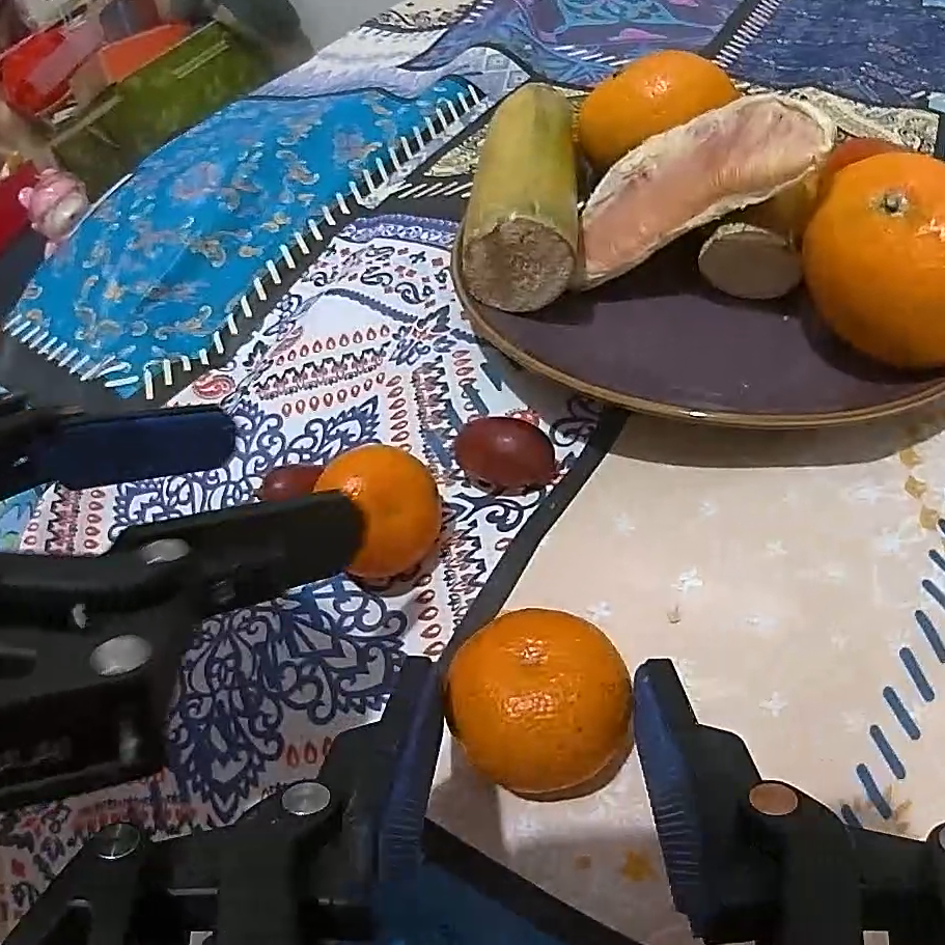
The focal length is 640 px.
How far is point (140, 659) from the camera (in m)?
0.07
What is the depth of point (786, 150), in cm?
14.3
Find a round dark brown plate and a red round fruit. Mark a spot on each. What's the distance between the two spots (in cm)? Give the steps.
Round dark brown plate: pixel (663, 343), depth ≈ 18.7 cm
Red round fruit: pixel (501, 451), depth ≈ 17.1 cm
Difference in the image plane ≈ 5.9 cm
Depth difference = 18.7 - 17.1 = 1.6 cm
Distance = √(difference in the image plane² + depth difference²) = √(5.9² + 1.6²) = 6.1 cm
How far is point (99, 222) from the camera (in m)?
0.29
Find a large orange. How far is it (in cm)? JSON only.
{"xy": [905, 241], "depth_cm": 12.9}
